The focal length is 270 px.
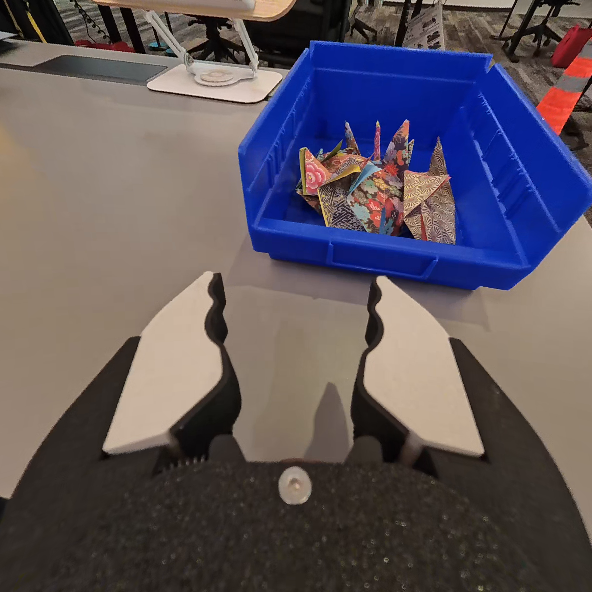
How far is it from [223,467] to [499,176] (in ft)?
1.00

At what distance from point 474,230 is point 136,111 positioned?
525 mm

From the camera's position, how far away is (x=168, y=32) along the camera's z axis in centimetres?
47.7

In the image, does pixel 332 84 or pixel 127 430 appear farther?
pixel 332 84

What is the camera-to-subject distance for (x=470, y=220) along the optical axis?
27.3 cm

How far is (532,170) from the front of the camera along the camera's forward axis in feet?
0.67

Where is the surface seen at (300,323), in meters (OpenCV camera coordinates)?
(0.003, 0.022, 0.217)

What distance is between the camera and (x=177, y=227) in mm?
282

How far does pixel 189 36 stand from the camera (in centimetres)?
319.8

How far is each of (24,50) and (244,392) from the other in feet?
3.14

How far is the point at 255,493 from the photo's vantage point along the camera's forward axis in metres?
0.05

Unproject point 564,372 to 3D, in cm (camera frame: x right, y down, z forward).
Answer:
(19.5, 5.6, 19.6)

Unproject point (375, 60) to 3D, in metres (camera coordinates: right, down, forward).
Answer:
(0.098, -0.290, 0.336)

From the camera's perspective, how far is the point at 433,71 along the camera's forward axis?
1.089 feet

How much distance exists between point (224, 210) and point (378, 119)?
25.8 centimetres

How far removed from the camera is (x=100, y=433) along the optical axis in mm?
61

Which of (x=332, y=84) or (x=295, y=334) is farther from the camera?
(x=332, y=84)

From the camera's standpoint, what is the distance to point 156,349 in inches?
3.22

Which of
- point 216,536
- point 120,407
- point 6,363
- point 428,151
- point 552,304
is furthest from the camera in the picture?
point 428,151

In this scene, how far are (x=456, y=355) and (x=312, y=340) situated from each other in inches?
5.24

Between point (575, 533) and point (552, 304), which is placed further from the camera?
point (552, 304)

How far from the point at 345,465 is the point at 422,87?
44.3 centimetres

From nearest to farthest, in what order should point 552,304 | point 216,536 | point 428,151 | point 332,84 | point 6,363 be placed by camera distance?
point 216,536
point 6,363
point 552,304
point 332,84
point 428,151
